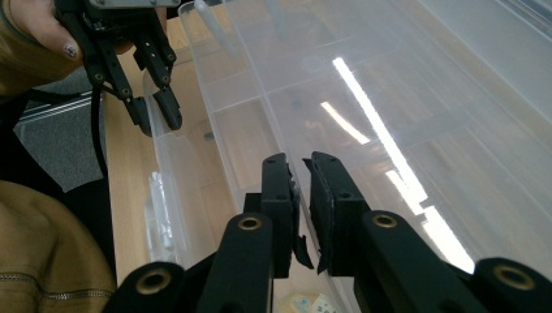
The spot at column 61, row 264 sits 315 mm from the camera.
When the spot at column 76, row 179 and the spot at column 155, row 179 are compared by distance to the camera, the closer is the spot at column 155, row 179.
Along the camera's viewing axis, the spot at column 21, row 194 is 326 mm out.
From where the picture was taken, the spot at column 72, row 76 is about 1347 mm away.
